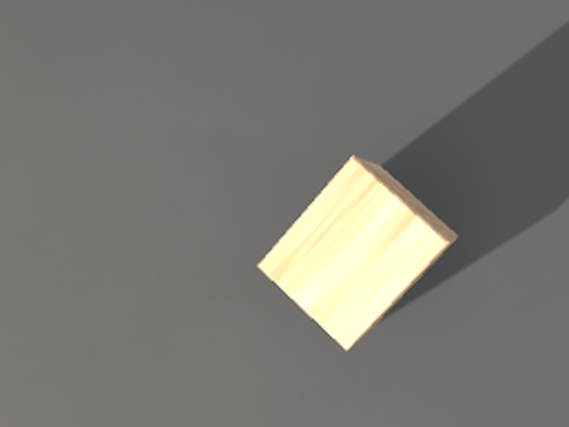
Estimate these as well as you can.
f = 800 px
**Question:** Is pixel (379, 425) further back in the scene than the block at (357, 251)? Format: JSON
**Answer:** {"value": true}

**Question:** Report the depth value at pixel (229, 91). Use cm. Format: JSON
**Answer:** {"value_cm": 28.7}

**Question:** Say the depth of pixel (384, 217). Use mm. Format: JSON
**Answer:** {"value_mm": 220}

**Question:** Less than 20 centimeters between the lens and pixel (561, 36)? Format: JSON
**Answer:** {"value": false}

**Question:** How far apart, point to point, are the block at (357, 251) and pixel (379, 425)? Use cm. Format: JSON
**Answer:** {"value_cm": 8.3}

